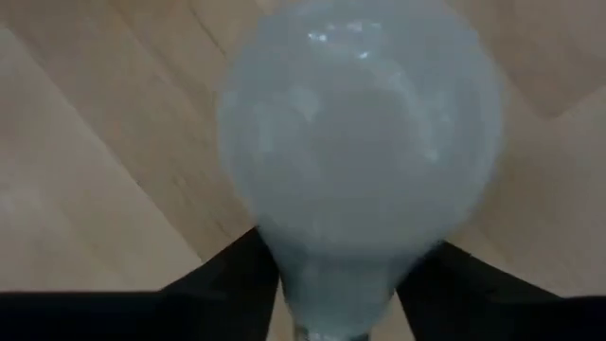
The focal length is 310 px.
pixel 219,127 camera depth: 4.7 in
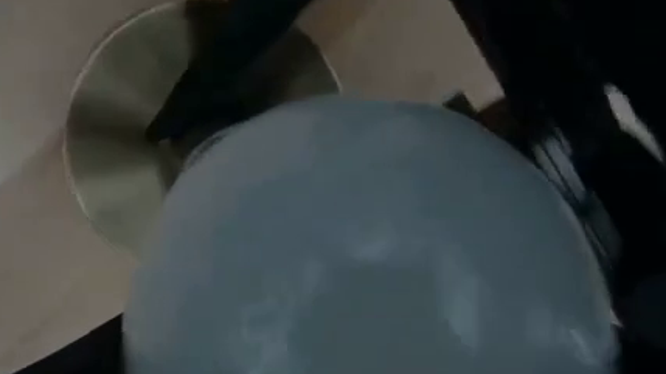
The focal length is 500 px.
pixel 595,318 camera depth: 2.8 in
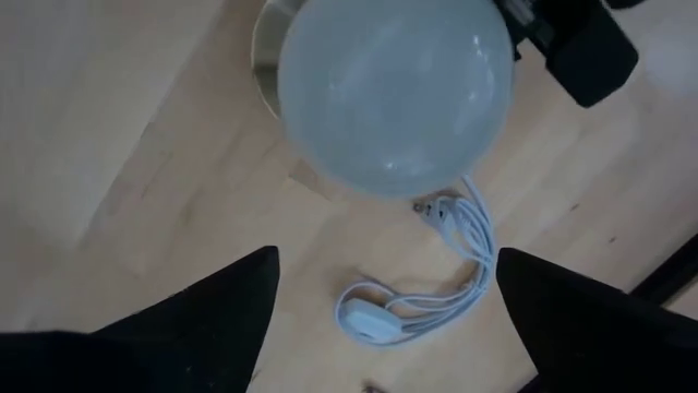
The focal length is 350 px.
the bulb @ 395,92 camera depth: 3.7 in
